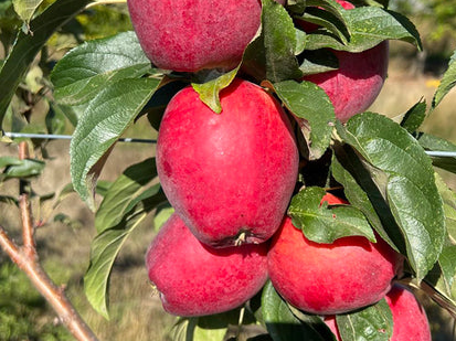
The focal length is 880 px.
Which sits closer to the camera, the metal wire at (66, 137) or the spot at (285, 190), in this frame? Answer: the spot at (285, 190)
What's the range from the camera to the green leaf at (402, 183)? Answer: about 39 centimetres
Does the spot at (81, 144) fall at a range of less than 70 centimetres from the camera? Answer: yes
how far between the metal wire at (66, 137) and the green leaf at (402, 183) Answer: about 24 centimetres
